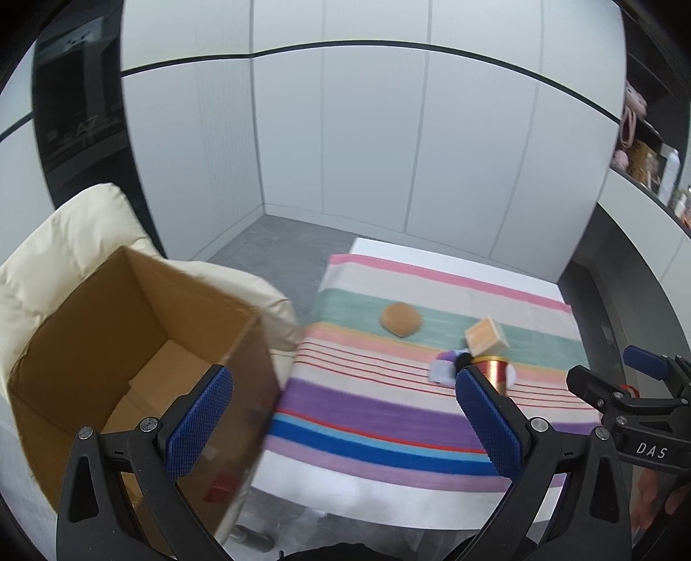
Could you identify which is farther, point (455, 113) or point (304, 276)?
point (304, 276)

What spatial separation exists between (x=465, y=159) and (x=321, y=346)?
3.372 ft

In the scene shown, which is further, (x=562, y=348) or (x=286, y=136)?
(x=286, y=136)

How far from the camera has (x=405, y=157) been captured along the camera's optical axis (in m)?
1.067

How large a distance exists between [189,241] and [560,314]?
4.727 feet

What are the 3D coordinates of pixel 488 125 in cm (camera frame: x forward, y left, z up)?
(81.3, -59.6, 68.1)

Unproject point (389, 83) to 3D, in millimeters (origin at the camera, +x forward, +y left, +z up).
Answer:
(858, -195, 881)

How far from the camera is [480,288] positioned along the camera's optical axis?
50.7 centimetres

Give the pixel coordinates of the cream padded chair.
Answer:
[64,241]

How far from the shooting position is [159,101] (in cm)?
64.0

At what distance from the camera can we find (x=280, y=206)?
60.98 inches

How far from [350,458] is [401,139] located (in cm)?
117.5

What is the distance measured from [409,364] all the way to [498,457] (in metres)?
0.325

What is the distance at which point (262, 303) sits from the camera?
39.4 centimetres

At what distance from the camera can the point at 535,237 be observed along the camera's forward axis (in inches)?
40.09

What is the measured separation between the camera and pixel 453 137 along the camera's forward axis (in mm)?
918

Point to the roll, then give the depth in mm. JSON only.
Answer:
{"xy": [400, 318], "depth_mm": 427}

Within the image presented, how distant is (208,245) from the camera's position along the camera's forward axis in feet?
4.097

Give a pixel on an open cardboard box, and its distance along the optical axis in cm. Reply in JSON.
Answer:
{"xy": [129, 345], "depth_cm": 33.1}

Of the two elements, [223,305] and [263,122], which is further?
[263,122]
